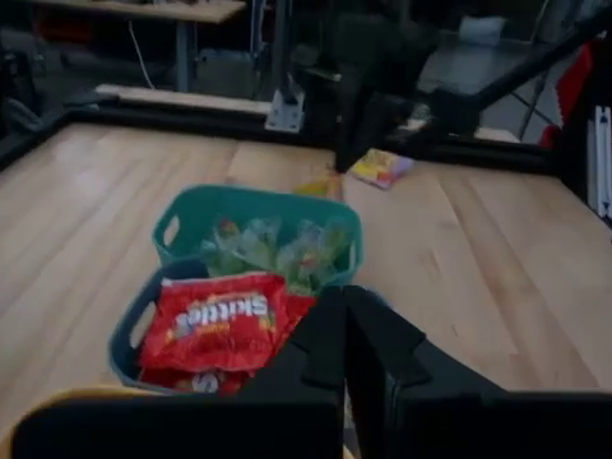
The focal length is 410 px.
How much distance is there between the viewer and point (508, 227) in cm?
47.8

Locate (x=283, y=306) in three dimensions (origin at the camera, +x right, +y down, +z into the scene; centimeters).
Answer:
(-1.3, 4.6, 24.6)

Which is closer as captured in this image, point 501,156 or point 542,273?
point 542,273

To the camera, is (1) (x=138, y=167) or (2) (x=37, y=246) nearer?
(2) (x=37, y=246)

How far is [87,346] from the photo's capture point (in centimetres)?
28.0

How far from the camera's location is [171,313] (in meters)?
0.25

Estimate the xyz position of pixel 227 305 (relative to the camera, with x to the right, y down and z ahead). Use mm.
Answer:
(-47, 45, 243)

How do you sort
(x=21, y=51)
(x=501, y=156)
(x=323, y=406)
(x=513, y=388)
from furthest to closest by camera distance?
1. (x=21, y=51)
2. (x=501, y=156)
3. (x=513, y=388)
4. (x=323, y=406)

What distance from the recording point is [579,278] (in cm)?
41.2

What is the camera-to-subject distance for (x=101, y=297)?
1.046ft

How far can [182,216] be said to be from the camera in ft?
1.14

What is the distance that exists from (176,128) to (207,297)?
41.5 cm

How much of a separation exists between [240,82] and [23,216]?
3.27m

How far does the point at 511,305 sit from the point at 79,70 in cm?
384.0

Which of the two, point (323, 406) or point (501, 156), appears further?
point (501, 156)

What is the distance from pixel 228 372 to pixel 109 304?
14.8 cm

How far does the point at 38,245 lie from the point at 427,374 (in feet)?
1.29

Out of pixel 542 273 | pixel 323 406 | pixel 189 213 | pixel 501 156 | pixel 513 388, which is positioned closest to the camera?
pixel 323 406

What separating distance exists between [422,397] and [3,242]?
416mm

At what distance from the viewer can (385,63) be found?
33.7cm

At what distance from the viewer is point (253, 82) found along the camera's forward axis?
3.45 meters

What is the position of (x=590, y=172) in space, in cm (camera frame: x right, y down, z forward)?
(38.4, -7.6, 55.9)

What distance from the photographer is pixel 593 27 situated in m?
0.52
